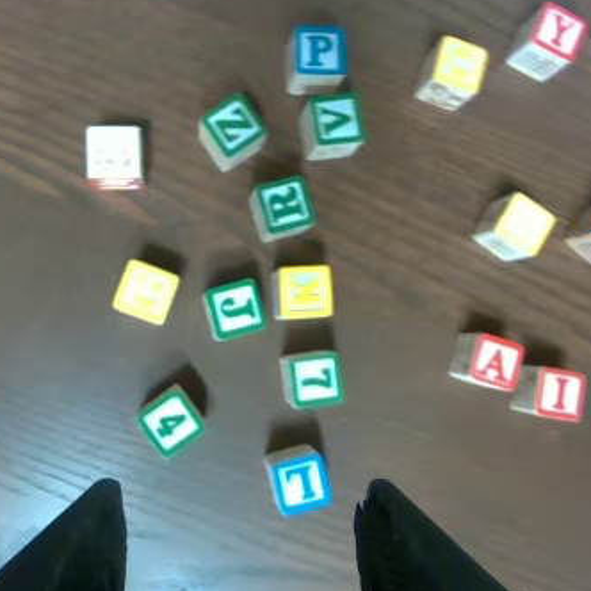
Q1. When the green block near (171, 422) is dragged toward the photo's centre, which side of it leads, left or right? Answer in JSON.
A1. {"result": "right"}

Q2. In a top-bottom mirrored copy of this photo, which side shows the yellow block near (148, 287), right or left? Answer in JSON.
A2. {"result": "left"}

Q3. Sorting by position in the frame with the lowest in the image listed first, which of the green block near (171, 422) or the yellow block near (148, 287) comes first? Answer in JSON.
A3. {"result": "the green block"}

